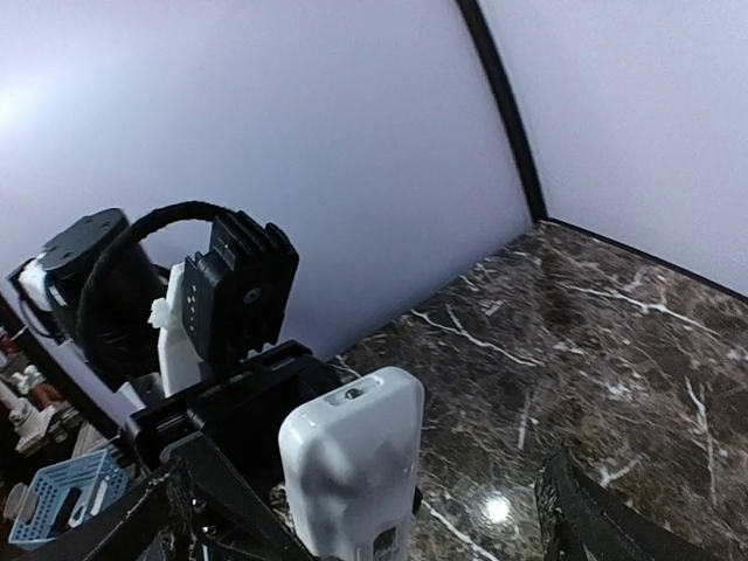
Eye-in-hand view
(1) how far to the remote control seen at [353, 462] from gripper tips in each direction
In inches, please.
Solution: Left 0.1 in / up 0.0 in / forward 0.3 in
